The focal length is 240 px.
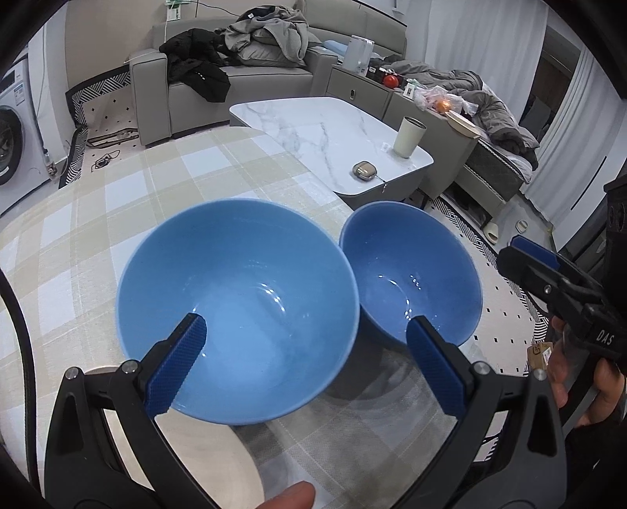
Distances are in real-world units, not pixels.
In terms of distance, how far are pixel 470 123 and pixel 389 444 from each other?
1672 millimetres

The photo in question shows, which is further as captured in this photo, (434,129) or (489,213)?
(489,213)

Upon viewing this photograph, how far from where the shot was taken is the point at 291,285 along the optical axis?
26.3cm

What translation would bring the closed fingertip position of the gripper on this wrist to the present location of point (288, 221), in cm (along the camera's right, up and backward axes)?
(-1.7, 6.6, -11.8)

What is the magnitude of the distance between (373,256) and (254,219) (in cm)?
18.2

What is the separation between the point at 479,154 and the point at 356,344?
2.122 m

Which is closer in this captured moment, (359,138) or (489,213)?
(359,138)

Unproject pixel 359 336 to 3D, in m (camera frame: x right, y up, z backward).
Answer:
(0.074, -0.116, -0.307)

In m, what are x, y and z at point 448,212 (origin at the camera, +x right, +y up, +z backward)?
(1.227, 0.330, -1.772)

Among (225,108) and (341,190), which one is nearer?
(341,190)

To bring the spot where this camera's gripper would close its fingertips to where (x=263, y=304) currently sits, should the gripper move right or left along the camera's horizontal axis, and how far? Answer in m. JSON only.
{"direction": "left", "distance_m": 0.048}

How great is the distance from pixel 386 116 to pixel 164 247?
1728 millimetres

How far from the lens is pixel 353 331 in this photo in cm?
17.7

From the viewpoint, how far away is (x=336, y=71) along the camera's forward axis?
1.572 metres

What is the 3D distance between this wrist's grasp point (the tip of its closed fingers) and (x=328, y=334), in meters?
0.089

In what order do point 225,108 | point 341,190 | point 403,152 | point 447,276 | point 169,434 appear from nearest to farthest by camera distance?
point 169,434 → point 447,276 → point 341,190 → point 403,152 → point 225,108

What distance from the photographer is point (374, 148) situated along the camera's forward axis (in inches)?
38.14

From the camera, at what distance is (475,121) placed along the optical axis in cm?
151.8

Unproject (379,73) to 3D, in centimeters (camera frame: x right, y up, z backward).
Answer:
(54.6, 131.5, -135.2)

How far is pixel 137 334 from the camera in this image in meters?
0.161

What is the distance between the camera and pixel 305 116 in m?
1.054

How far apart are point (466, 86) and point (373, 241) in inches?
99.55

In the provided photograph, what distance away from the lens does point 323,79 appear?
192.6 cm

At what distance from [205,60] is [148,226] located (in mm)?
1683

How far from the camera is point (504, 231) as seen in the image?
199.5 cm

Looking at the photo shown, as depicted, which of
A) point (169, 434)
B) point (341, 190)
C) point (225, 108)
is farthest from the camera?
point (225, 108)

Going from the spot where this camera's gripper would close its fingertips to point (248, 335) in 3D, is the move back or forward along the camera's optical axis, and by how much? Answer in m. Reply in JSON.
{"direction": "forward", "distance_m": 0.118}
